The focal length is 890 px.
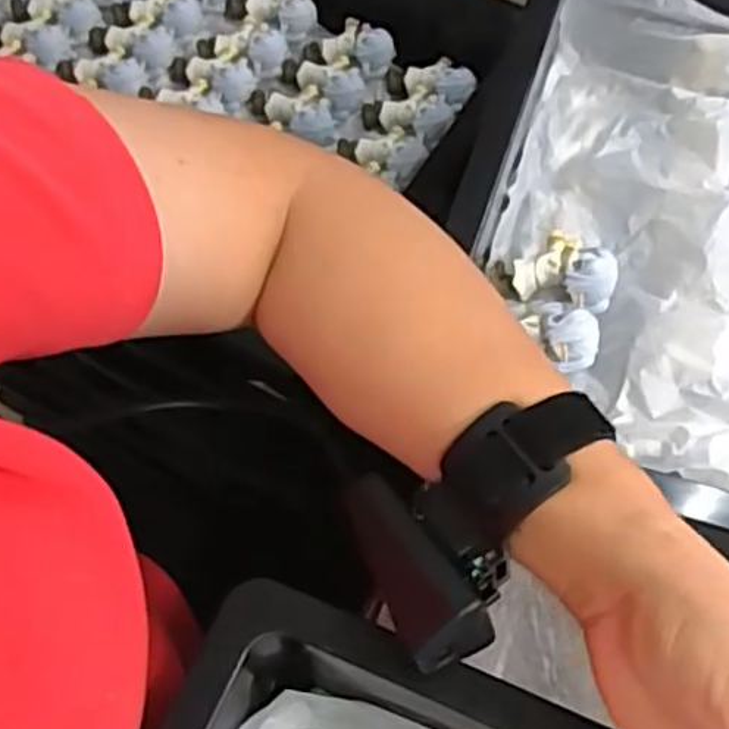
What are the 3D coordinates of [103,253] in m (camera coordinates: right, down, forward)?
(-0.077, -0.032, 0.273)

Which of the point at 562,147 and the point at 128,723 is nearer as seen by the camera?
the point at 128,723

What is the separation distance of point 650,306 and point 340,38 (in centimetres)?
34.0

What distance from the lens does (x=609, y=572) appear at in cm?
25.1

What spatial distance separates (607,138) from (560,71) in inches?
1.85

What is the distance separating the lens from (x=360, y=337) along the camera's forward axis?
0.29 metres

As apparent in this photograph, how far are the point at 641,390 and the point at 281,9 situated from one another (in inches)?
16.47

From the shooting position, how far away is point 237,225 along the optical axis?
305mm

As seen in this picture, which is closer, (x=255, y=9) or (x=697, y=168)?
(x=697, y=168)

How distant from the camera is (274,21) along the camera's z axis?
25.86 inches

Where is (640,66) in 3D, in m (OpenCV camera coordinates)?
(0.146, -0.156, 0.477)

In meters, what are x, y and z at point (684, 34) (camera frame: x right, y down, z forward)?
(0.163, -0.167, 0.460)

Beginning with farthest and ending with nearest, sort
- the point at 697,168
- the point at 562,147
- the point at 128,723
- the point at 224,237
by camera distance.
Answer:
the point at 562,147
the point at 697,168
the point at 224,237
the point at 128,723

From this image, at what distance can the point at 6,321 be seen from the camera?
267 mm

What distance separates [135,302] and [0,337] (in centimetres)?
4.1

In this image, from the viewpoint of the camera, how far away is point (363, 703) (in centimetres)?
33.9

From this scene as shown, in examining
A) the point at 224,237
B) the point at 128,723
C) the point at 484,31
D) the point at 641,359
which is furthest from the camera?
the point at 484,31

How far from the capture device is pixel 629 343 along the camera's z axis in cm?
38.8

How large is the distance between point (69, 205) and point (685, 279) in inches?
10.43

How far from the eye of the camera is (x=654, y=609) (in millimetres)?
234

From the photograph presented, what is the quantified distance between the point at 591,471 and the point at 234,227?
14.2cm

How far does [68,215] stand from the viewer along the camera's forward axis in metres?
0.27

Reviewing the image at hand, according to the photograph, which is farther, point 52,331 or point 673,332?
point 673,332
